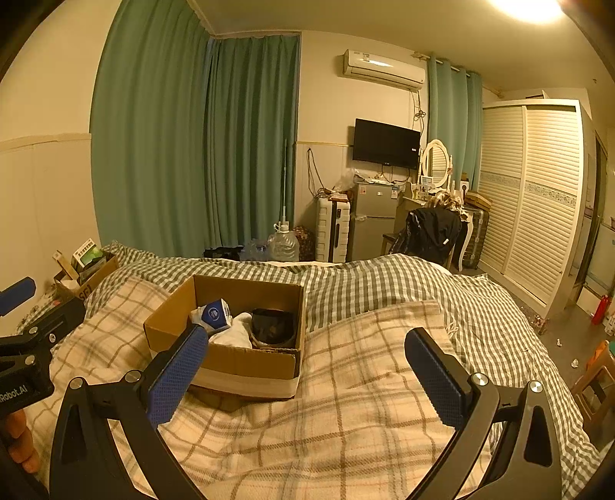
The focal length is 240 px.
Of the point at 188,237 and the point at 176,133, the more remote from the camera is the point at 188,237.
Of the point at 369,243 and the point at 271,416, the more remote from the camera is the point at 369,243.
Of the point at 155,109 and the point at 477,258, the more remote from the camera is the point at 477,258.
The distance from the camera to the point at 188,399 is twenty-seven centimetres.
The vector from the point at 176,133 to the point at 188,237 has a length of ninety centimetres.
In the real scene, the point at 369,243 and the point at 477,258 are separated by one hundred forty-three centimetres, point to point.
